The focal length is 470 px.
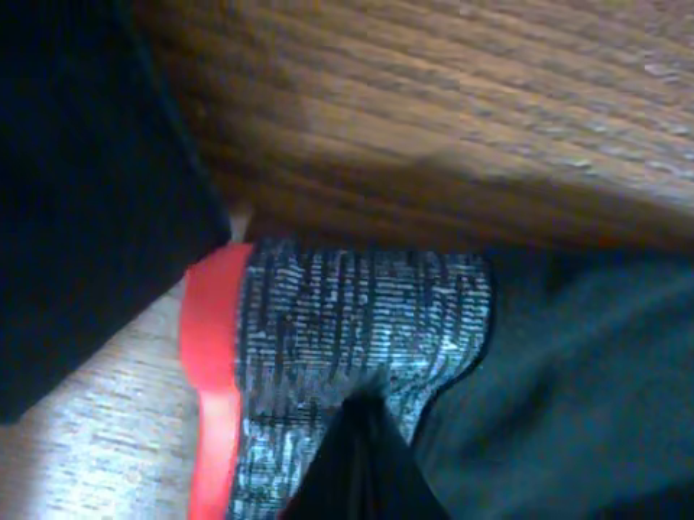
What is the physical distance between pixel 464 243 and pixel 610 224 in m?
0.026

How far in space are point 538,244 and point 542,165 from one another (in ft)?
0.048

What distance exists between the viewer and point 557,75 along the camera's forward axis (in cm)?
7.4

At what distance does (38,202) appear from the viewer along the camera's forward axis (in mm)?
64

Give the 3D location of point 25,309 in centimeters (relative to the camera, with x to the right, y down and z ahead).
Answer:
(-4.3, 0.7, 6.4)

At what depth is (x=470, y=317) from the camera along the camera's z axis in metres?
0.076

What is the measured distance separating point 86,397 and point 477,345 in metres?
0.087

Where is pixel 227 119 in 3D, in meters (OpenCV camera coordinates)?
(-0.020, -0.024, 0.080)

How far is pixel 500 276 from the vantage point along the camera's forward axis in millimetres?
79

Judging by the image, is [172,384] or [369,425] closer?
[369,425]

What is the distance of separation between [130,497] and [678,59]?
14.8 cm

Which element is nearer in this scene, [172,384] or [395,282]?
[395,282]

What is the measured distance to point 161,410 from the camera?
0.353ft

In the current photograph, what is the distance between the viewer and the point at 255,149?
0.269 feet

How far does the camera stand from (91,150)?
2.62 inches

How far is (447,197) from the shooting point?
0.083 m
